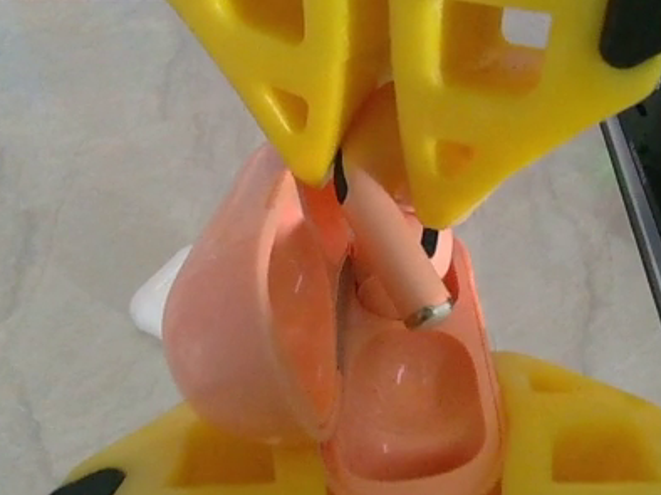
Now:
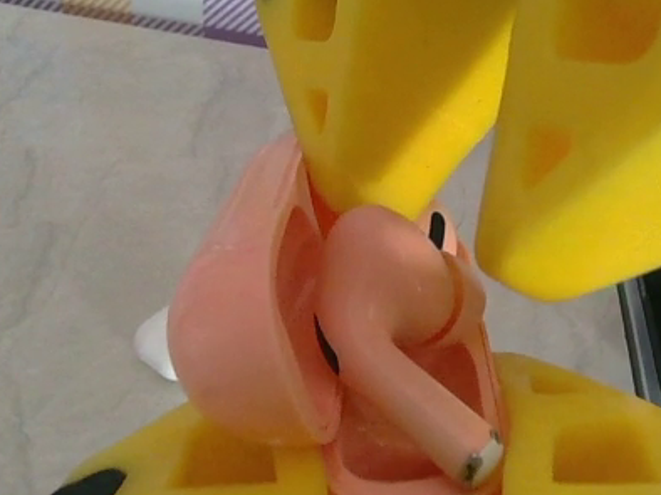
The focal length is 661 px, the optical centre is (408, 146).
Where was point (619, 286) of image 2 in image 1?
[619, 176]
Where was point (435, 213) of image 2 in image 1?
moved
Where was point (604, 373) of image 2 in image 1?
[614, 264]
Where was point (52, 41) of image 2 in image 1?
[1, 27]
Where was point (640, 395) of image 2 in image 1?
[652, 280]
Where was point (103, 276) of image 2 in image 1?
[89, 253]
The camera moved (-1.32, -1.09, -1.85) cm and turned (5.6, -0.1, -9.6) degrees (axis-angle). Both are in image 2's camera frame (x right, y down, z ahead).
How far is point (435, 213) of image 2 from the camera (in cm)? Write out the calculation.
Match in image 1: it moved, so can't triangulate
Estimated depth ≈ 9.6 cm
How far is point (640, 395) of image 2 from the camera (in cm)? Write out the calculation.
Match in image 1: (652, 280)
Lens distortion: small
Corrected for the turn = (652, 280) rotated by (-5.6, 0.1, 9.6) degrees = (628, 389)
Shift in x = 628 − 640 = -12 px
Pixels from centre = 628 − 408 = 220 px
Depth = (focal length × move right − pixels from centre × move ahead) ÷ shift = (661 × (-1.32) − 220 × (-1.85)) ÷ (-12) = (-872.52 − (-407)) ÷ (-12) = -465.52 ÷ (-12) = 38.8 cm
